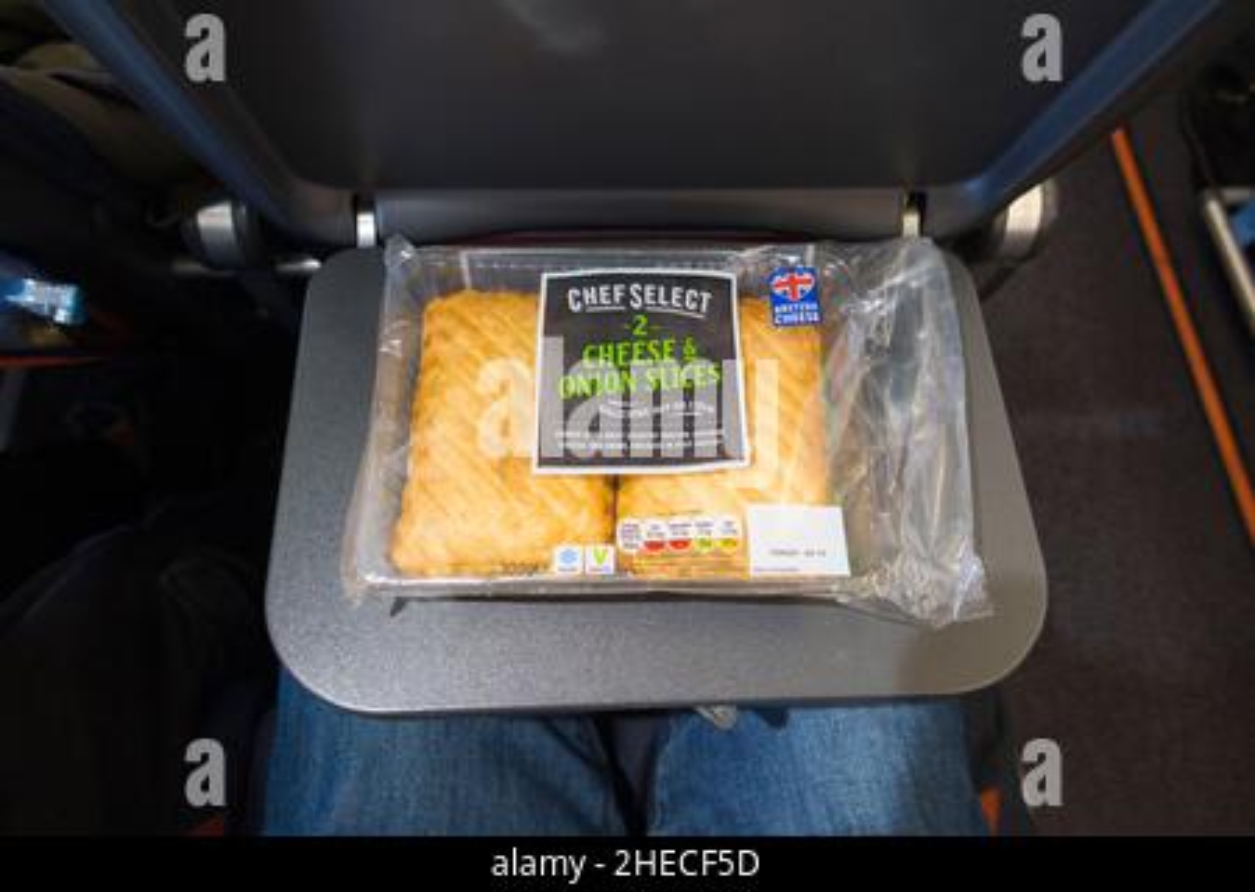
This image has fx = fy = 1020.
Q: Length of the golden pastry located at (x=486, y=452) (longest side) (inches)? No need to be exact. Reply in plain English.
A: The longest measurement of the golden pastry located at (x=486, y=452) is around 5 inches.
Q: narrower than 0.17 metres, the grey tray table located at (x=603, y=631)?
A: No
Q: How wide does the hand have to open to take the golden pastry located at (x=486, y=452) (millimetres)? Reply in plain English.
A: The golden pastry located at (x=486, y=452) measures 94 millimetres across.
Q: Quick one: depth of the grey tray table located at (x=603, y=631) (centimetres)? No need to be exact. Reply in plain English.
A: The grey tray table located at (x=603, y=631) has a depth from the camera of 49 centimetres.
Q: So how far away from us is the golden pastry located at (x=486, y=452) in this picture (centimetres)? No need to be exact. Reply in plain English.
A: In camera coordinates, the golden pastry located at (x=486, y=452) has a depth of 49 centimetres.
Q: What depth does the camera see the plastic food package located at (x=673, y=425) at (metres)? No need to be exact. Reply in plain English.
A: The estimated depth of the plastic food package located at (x=673, y=425) from the camera is 0.49 metres.
